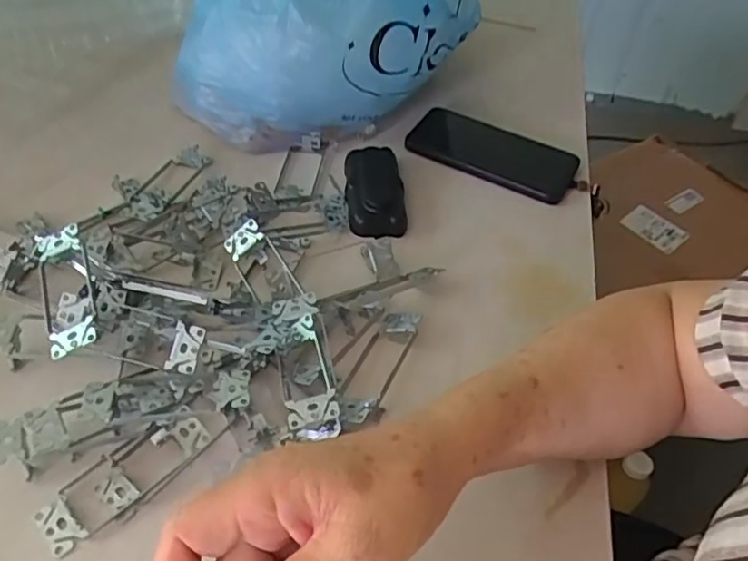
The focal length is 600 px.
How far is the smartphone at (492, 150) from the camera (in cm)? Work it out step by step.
Opposite edges: (412, 128), (573, 185)
Actual size across the view ~ 17.7 cm
Apparent size = sqrt((573 - 412)**2 + (185 - 128)**2) = 171 px
Distance = focal length * actual size / apparent size = 600 * 17.7 / 171 = 62.1 cm
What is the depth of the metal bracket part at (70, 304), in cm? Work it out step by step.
Opposite edges: (57, 231), (76, 350)
Actual size across the view ~ 8.6 cm
Apparent size = sqrt((76 - 57)**2 + (350 - 231)**2) = 121 px
Distance = focal length * actual size / apparent size = 600 * 8.6 / 121 = 42.6 cm
